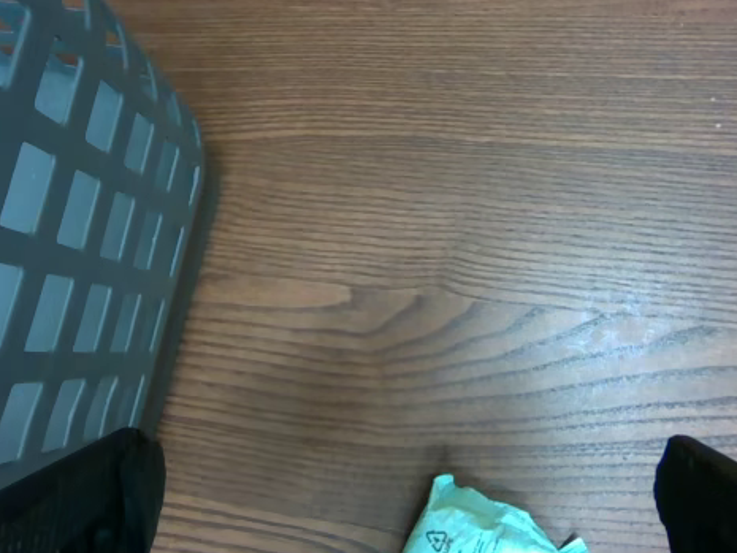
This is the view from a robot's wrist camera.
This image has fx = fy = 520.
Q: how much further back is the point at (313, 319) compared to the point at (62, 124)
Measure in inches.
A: 4 in farther.
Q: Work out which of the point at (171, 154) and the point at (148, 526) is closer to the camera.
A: The point at (148, 526), I think.
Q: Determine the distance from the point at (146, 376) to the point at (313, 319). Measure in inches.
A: About 3 in, straight-line.
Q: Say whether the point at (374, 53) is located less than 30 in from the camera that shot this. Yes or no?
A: Yes.
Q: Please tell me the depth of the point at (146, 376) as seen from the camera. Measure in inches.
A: 10 in from the camera.
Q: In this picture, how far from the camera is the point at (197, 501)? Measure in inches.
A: Approximately 11 in.
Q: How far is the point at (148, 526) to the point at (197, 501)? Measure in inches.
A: Close to 8 in.
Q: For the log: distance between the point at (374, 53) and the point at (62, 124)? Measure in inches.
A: 7 in
